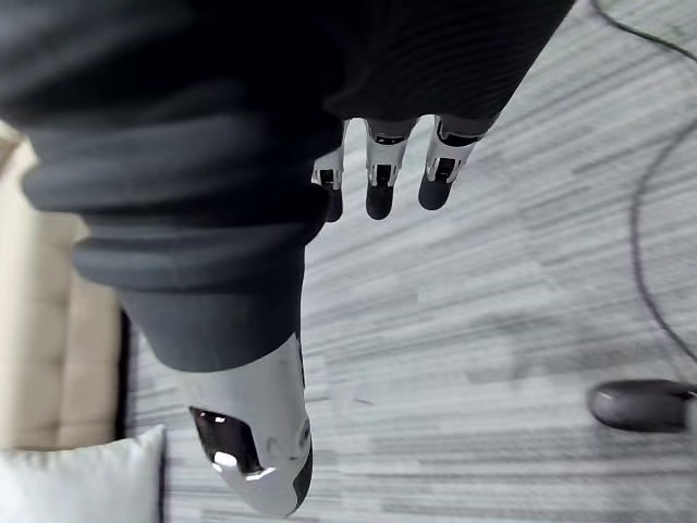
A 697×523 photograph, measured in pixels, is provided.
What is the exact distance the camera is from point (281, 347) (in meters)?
0.070

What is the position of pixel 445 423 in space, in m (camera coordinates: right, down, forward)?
(0.185, 0.259, 0.572)

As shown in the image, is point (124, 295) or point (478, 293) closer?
point (124, 295)

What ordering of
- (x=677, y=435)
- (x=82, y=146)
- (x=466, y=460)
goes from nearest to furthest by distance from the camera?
(x=82, y=146), (x=677, y=435), (x=466, y=460)

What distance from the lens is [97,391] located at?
996 millimetres

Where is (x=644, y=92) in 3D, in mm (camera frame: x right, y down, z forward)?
(481, -288, 509)

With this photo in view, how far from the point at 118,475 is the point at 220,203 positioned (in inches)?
44.64

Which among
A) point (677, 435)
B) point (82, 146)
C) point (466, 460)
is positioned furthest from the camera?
point (466, 460)

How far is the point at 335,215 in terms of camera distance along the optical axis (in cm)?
16.5

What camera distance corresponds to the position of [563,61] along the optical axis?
0.595 m

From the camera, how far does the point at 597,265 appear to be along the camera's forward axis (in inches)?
19.65

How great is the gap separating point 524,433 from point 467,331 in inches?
6.78

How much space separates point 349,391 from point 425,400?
0.172 metres

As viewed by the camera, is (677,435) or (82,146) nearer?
(82,146)

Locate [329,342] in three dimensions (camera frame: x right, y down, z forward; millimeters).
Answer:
(-24, 161, 775)

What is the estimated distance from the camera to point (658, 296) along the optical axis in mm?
451

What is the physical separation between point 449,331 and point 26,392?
43.84 inches

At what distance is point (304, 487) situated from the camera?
90 millimetres

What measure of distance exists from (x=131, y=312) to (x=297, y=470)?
0.056 m

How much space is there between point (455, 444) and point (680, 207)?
0.485 metres

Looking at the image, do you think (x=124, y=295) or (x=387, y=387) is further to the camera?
(x=387, y=387)

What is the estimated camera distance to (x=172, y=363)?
0.217ft

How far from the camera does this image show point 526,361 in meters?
0.525
